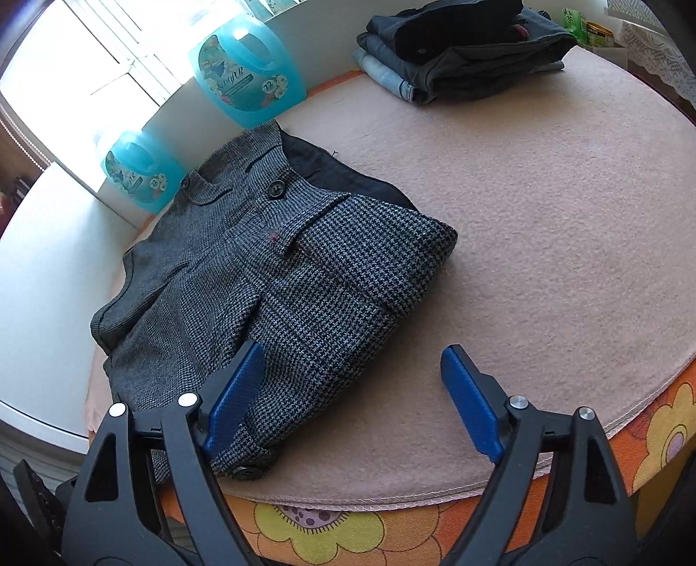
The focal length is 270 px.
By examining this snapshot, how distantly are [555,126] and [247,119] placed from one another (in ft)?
1.540

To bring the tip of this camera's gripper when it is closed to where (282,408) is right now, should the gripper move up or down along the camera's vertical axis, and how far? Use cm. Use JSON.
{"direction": "down", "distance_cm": 2.8}

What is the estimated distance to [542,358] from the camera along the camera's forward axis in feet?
0.310

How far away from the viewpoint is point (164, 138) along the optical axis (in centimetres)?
44.1

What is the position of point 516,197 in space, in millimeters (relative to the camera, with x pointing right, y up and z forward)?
(104, 48, 138)

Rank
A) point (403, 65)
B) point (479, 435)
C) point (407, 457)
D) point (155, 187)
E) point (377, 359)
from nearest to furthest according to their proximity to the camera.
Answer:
point (479, 435), point (407, 457), point (377, 359), point (403, 65), point (155, 187)

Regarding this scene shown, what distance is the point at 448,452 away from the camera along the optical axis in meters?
0.094

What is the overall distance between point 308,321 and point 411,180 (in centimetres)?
12.4

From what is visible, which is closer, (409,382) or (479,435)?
(479,435)

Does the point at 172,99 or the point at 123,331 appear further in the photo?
the point at 172,99

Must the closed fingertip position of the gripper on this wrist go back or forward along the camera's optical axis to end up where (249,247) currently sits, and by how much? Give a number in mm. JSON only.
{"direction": "forward", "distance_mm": 43}

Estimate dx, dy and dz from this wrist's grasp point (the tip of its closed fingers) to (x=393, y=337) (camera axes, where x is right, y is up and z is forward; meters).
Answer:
(0.022, 0.005, 0.004)

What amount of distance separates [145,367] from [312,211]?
0.235m

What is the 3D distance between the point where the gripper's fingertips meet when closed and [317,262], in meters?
0.046

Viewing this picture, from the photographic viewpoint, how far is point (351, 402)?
12.5 cm

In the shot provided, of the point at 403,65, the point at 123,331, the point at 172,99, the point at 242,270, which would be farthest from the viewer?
the point at 172,99

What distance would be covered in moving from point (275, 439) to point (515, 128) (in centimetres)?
27.2

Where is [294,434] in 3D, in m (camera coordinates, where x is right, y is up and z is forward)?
(-0.030, -0.088, 0.127)

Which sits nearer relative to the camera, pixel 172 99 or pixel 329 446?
pixel 329 446

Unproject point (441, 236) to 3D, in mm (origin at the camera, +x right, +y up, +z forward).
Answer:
(41, 17, 113)

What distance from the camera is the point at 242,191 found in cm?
25.2

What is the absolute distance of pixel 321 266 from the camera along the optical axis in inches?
5.21

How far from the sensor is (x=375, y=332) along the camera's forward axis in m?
0.110

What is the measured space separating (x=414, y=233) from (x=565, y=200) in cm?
10.9

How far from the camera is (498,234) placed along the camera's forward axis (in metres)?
0.134

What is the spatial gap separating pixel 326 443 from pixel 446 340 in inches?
3.17

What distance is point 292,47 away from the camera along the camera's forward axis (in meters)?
0.347
